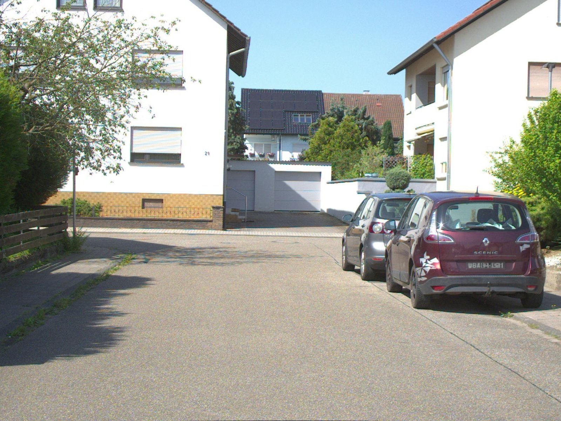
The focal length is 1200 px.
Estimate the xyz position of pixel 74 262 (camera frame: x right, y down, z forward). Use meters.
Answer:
(-4.10, 1.02, 23.89)

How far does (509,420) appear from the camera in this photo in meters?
8.31

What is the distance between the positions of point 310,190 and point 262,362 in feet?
174

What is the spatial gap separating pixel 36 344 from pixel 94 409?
12.2ft

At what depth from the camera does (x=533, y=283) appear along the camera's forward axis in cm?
1594

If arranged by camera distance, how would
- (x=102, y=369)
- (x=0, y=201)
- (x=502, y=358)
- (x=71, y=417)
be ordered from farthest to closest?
(x=0, y=201)
(x=502, y=358)
(x=102, y=369)
(x=71, y=417)

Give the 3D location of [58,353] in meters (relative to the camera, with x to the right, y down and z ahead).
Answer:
(-2.08, 1.33, 11.29)

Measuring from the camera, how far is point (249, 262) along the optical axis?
25.0m

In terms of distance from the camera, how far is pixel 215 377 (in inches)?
387

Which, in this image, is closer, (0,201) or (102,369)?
(102,369)

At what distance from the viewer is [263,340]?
12.3 meters

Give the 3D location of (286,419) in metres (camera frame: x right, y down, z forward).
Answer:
(0.04, 1.40, 8.09)

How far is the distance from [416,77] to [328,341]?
4526 centimetres

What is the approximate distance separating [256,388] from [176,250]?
65.3 feet

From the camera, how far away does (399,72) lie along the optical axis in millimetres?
57003

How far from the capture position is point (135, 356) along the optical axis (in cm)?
1104

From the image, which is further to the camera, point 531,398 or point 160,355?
point 160,355

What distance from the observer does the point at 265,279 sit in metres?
20.4

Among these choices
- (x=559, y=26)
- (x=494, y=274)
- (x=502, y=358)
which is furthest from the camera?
(x=559, y=26)

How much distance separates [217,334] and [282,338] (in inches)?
28.2

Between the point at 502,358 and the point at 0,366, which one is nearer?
the point at 0,366

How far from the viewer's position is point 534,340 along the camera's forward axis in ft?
43.6

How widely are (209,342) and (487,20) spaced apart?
34533 millimetres
